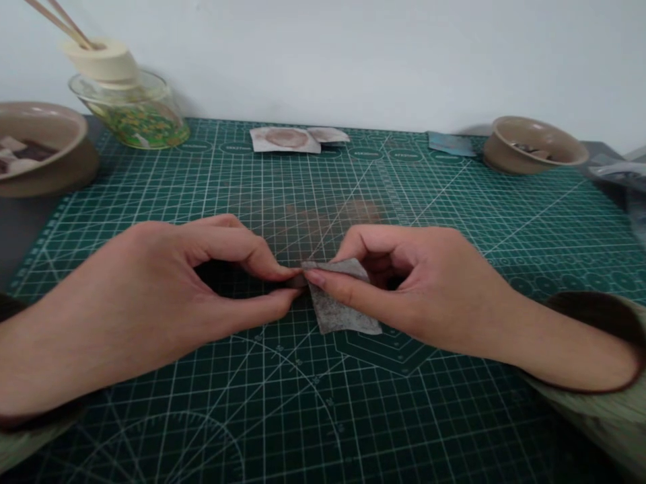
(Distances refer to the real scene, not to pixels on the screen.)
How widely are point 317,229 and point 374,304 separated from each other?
0.100m

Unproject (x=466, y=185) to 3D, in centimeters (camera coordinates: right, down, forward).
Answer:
(16.8, -8.8, 25.3)

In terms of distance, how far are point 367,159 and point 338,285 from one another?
21.1cm

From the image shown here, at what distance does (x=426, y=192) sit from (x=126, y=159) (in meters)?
0.305

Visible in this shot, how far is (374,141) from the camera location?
272 mm

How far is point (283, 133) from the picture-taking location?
0.239m

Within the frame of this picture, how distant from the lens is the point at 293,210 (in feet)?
0.637

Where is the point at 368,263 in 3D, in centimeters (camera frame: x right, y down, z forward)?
(3.2, 2.1, 14.8)

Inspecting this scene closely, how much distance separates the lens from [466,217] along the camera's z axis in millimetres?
224

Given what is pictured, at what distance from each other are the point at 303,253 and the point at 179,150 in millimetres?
193

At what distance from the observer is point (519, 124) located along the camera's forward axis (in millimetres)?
258

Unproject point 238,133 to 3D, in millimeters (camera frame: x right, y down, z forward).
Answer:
(-97, -165, 238)

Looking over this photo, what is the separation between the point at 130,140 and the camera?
0.627 ft

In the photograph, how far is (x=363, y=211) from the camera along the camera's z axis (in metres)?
0.206

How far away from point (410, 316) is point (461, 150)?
312 millimetres

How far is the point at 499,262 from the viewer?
198 mm

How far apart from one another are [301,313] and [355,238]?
0.267ft

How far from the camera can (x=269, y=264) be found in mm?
123
